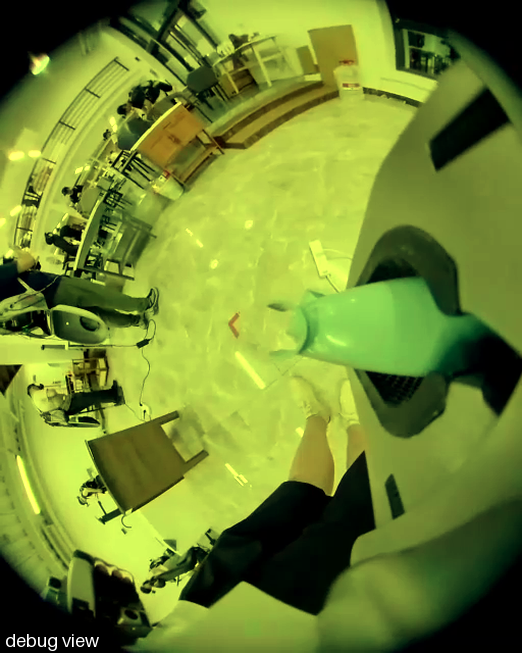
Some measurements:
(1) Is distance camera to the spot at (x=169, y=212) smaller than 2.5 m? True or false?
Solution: True.
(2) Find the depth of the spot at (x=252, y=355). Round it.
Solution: Approximately 0.86 m.
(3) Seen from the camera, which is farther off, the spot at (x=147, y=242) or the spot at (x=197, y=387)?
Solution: The spot at (x=147, y=242).
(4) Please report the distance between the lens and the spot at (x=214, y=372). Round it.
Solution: Approximately 0.96 m.
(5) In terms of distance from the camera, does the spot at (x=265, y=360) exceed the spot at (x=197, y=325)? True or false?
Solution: False.
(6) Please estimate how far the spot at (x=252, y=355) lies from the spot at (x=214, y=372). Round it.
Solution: Approximately 0.32 m.
